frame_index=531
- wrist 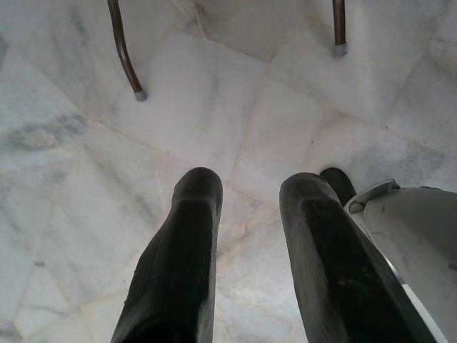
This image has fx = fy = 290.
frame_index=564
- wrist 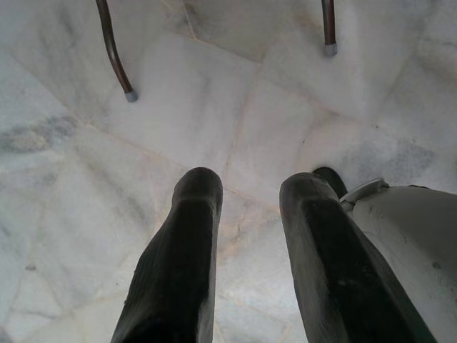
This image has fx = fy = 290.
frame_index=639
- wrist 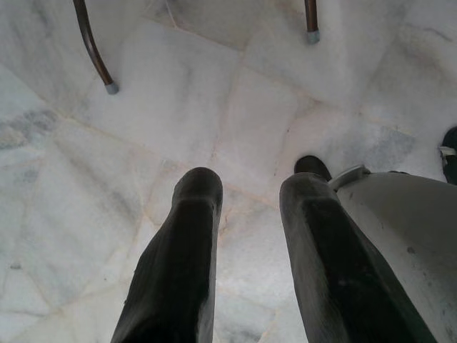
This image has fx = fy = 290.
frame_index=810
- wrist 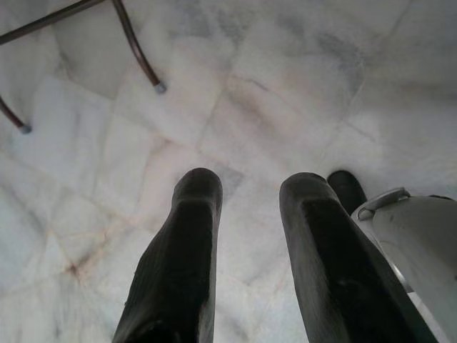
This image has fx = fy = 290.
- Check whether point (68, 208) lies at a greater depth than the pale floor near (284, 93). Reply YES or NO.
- YES.
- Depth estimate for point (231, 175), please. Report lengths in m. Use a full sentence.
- The range from the camera to point (231, 175) is 0.671 m.
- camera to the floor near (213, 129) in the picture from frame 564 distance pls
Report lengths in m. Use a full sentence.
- The camera is separated from the floor near (213, 129) in the picture from frame 564 by 0.650 m.
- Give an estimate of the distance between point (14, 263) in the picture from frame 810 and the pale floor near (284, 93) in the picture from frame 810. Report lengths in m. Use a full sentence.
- A string stretched from point (14, 263) in the picture from frame 810 to the pale floor near (284, 93) in the picture from frame 810 would measure 0.950 m.
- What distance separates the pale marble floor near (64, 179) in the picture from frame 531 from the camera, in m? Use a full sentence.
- By my estimate, the pale marble floor near (64, 179) in the picture from frame 531 is 0.745 m from the camera.
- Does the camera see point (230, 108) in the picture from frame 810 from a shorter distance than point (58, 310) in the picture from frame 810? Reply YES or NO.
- YES.
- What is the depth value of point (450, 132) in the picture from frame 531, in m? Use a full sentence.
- Point (450, 132) in the picture from frame 531 lies at roughly 0.560 m from the camera.
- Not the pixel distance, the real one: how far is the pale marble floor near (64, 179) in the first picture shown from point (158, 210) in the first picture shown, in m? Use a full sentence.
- The actual distance between the pale marble floor near (64, 179) in the first picture shown and point (158, 210) in the first picture shown is close to 0.273 m.
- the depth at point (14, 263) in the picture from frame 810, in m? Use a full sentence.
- The camera sees point (14, 263) in the picture from frame 810 at a depth of 0.896 m.
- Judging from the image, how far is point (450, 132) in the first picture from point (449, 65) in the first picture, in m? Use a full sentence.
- The distance of point (450, 132) in the first picture from point (449, 65) in the first picture is about 0.133 m.
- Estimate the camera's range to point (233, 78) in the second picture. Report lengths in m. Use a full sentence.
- From where the picture was taken, point (233, 78) in the second picture is about 0.643 m away.
